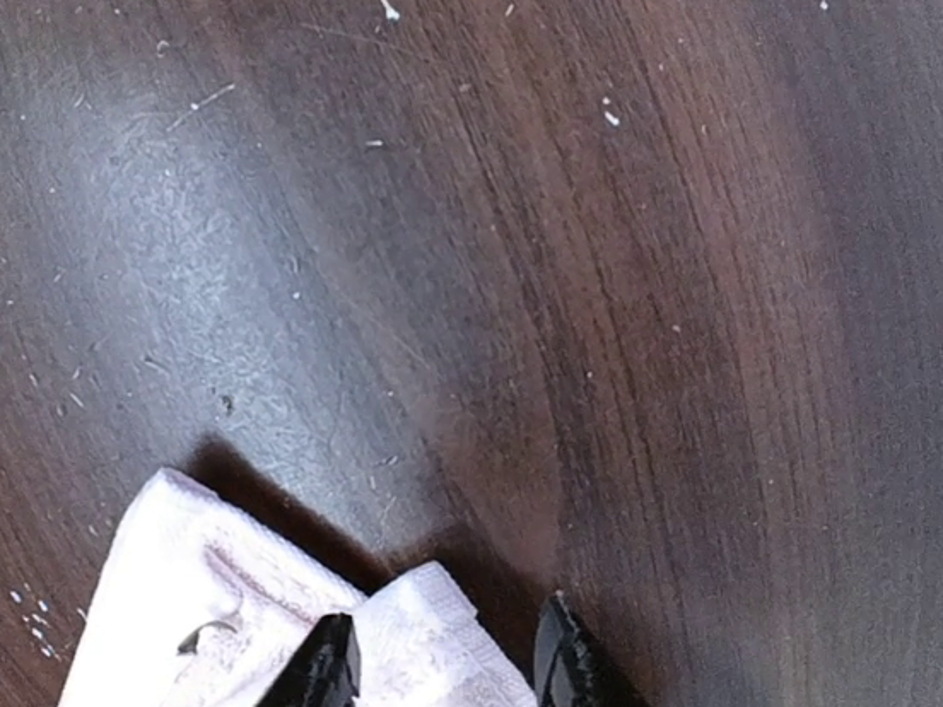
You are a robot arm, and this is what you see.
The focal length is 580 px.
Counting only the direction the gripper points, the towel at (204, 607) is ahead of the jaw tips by 0.7 inches.
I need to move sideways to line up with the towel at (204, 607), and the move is 2.2 inches to the left.
